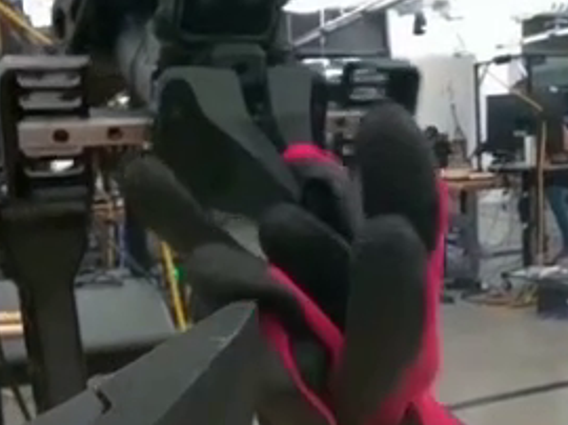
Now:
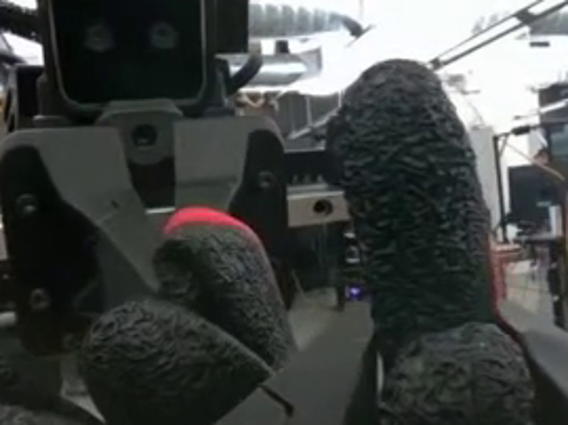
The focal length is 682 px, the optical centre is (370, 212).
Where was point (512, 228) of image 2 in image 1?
[487, 156]
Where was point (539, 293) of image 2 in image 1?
[509, 222]
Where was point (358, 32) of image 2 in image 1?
out of view
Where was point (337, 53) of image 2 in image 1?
out of view
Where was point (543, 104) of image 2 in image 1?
[526, 34]
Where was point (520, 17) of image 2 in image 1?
out of view
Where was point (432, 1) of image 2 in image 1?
out of view
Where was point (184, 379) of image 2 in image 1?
moved
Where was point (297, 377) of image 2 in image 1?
on the gripper
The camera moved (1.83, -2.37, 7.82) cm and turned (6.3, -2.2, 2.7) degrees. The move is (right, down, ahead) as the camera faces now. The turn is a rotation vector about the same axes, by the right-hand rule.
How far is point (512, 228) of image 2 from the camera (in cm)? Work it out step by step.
In image 1: (487, 156)
Lens distortion: small
Without the rotation = (487, 156) rotated by (-6.3, 2.2, -2.7) degrees = (513, 225)
Disparity in y = 225 - 228 = -3 px, too small to triangulate
Estimated depth ≈ 512.4 cm
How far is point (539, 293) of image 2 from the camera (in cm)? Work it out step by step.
In image 1: (509, 222)
Lens distortion: small
Without the rotation = (509, 222) rotated by (-6.3, 2.2, -2.7) degrees = (540, 291)
Disparity in y = 291 - 293 = -2 px, too small to triangulate
Estimated depth ≈ 544.5 cm
